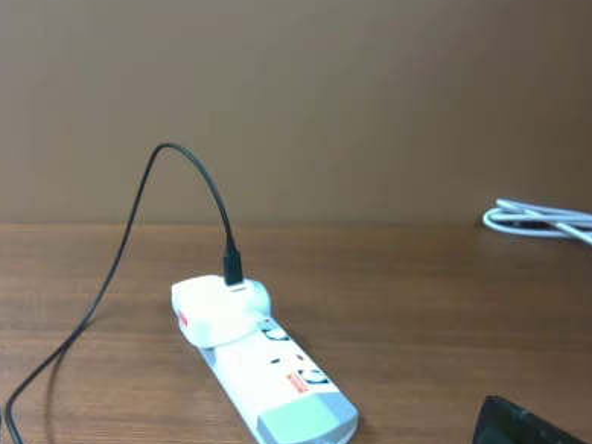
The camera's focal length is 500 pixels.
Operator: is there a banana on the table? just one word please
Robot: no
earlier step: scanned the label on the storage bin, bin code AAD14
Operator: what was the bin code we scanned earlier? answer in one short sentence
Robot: the bin code was AAD14.
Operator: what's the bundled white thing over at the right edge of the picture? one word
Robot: cable
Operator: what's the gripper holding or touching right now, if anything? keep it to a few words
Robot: nothing at all
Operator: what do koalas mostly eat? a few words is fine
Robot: mostly eucalyptus leaves
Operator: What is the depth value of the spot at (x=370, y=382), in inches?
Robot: 15.1
